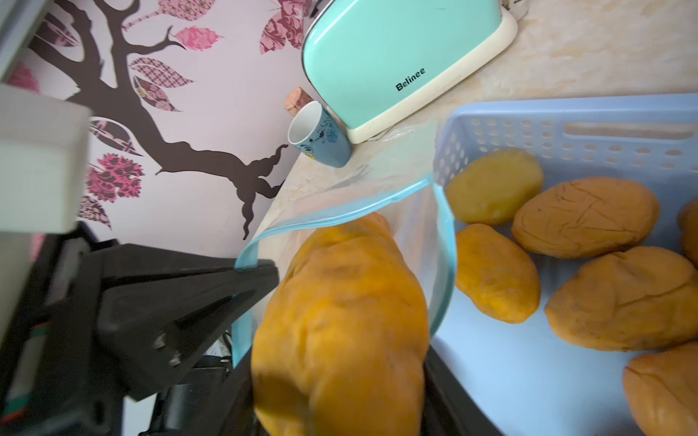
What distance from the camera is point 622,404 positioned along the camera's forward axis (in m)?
0.176

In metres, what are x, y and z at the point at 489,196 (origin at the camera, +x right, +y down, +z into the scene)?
(0.146, -0.012, 0.239)

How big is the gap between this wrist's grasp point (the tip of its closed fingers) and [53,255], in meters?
0.145

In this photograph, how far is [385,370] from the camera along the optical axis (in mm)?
64

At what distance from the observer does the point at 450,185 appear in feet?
0.884

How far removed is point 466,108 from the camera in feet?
0.831

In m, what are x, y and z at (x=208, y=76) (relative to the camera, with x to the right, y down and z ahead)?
(-0.260, -0.245, 0.484)

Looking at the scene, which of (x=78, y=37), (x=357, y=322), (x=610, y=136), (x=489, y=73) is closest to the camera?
(x=357, y=322)

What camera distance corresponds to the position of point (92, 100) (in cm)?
40.0

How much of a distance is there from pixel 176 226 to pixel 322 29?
47.7 cm

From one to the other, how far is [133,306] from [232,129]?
0.504 metres

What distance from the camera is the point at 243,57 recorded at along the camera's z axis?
50.9cm

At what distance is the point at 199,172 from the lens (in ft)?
1.743

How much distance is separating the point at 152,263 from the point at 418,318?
13.0 cm

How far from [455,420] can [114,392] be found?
0.432 feet

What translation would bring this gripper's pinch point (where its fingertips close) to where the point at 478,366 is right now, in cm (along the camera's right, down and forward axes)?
(13.2, 9.0, 13.9)

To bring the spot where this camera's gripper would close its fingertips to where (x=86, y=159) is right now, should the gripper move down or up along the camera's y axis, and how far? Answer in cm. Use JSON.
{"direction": "up", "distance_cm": 6.7}

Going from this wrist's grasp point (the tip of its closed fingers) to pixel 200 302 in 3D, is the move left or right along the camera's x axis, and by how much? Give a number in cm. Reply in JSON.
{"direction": "left", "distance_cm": 7.1}

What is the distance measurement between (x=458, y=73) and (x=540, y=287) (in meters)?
0.276

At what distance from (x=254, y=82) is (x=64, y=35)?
0.283 m

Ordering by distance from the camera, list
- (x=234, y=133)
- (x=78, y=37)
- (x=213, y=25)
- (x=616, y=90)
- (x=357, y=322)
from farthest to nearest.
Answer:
(x=234, y=133) > (x=213, y=25) > (x=78, y=37) > (x=616, y=90) > (x=357, y=322)

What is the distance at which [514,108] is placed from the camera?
223 millimetres

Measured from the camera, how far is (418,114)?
1.307ft

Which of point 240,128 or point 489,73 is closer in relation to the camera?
point 489,73

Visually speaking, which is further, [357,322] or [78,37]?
[78,37]

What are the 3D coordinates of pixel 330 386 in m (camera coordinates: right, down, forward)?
(-0.003, 0.041, 0.061)

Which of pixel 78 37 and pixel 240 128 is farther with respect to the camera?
pixel 240 128
